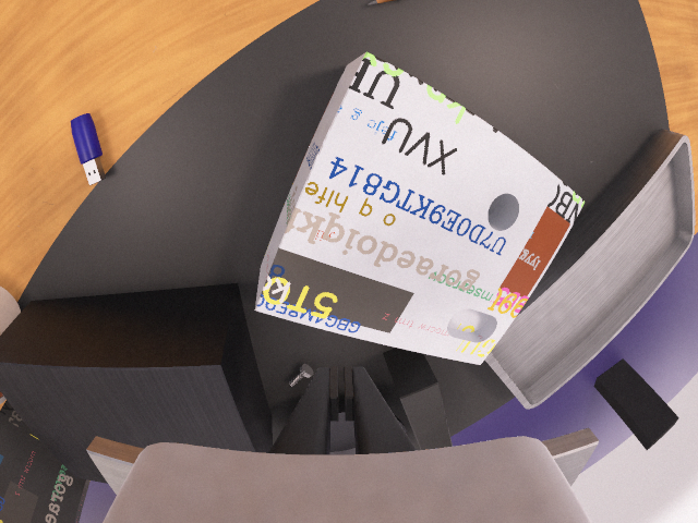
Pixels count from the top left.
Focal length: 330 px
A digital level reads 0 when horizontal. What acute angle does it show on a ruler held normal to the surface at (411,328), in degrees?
Approximately 90 degrees.
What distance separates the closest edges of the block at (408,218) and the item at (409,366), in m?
Approximately 0.018 m.
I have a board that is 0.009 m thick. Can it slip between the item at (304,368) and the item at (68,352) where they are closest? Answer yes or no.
Yes.
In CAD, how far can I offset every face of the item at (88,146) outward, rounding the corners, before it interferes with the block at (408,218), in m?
Approximately 0.094 m.
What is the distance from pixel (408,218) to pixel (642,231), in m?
Approximately 0.252 m.
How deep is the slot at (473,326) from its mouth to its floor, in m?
Approximately 0.009 m.
